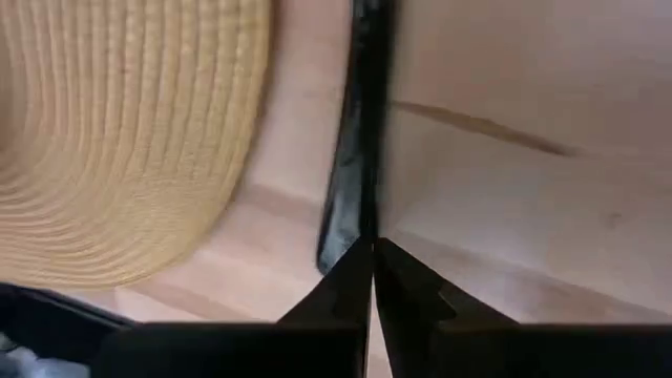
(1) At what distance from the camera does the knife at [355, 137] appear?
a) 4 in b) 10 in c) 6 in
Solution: a
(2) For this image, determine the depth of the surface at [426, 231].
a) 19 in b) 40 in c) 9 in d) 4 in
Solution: d
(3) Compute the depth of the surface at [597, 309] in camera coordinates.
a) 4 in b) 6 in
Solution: a
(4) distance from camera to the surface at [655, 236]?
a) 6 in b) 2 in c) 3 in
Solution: c
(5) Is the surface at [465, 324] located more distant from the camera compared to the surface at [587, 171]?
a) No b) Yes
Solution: a
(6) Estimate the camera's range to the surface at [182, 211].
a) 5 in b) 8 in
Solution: a
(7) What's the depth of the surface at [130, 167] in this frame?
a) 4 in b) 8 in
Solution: a
